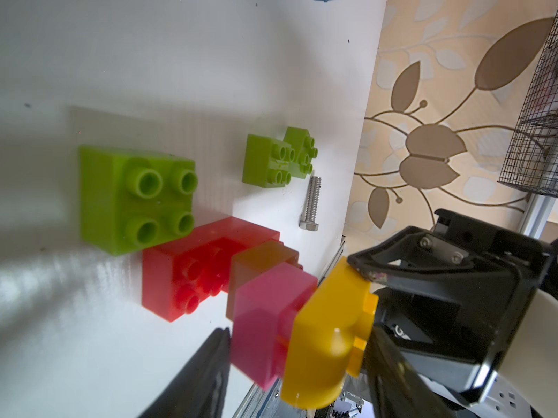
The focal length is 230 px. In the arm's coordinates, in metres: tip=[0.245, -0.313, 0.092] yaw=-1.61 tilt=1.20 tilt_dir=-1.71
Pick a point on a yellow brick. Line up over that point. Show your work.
Yellow brick: at (327, 333)
Going straight down, the gripper lands at: (197, 299)
Offset right in the picture ≈ -0.005 m (as if seen from straight overhead; perspective puts the point's pixel right of the landing spot)
Offset up in the picture ≈ 0.019 m (as if seen from straight overhead; perspective puts the point's pixel below the landing spot)
Picture right, in the arm's axes = (cos(yaw), sin(yaw)) = (cos(-1.61), sin(-1.61)) = (-0.039, -0.999)
Picture up, in the arm's axes = (-sin(yaw), cos(yaw)) = (0.999, -0.039)
Move = offset right × picture right + offset up × picture up = -0.005 × (-0.039, -0.999) + 0.019 × (0.999, -0.039) = (0.019, 0.004) m
Target = tip + move = (0.245, -0.313) + (0.019, 0.004) = (0.264, -0.309) m
Length of the move = √(0.019² + 0.004²) = 0.019 m
Lined up to begin with (within 0.02 m)? 0.019 < 0.02, so yes
